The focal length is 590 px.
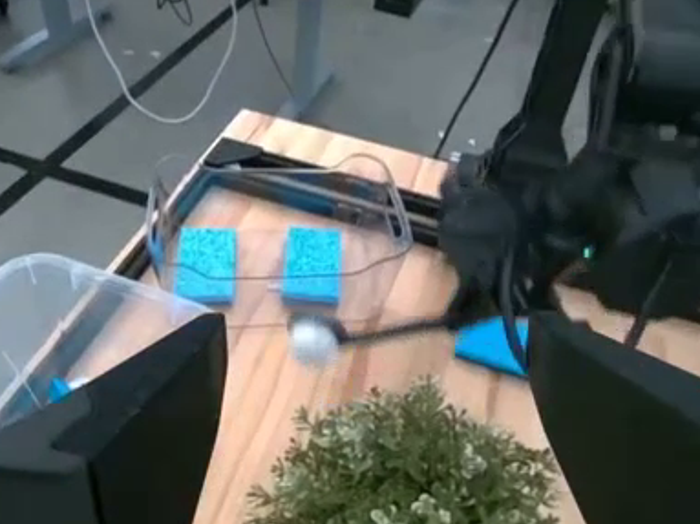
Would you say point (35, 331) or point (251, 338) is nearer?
point (35, 331)

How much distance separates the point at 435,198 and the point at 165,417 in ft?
2.451

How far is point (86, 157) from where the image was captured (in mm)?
2072

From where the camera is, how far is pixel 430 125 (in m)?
2.519

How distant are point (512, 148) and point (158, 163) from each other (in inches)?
68.33

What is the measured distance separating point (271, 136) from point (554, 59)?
0.424 meters

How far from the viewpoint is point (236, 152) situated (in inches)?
31.07

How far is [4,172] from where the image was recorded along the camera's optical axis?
1956 millimetres

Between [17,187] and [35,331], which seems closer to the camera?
[35,331]

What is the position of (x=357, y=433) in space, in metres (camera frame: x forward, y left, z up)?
(0.338, -0.004, -0.097)

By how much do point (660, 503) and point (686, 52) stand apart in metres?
0.332

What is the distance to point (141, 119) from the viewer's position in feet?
7.489

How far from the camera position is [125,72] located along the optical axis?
2497 mm

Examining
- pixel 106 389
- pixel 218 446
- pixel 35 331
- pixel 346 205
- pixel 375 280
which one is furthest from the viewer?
pixel 346 205

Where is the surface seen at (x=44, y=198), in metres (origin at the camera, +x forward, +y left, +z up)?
(1.896, 1.005, 0.211)

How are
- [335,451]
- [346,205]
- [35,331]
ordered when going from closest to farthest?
[335,451] < [35,331] < [346,205]

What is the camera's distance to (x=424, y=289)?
68.7cm

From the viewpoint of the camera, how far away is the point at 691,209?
0.308m

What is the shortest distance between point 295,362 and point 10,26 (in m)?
2.870

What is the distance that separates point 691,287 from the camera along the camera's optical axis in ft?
1.093

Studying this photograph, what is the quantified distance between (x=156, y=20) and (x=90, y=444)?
10.505 ft

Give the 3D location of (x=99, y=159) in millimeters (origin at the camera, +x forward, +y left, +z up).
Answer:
(2074, 900, 368)

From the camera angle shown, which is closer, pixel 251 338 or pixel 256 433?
pixel 256 433
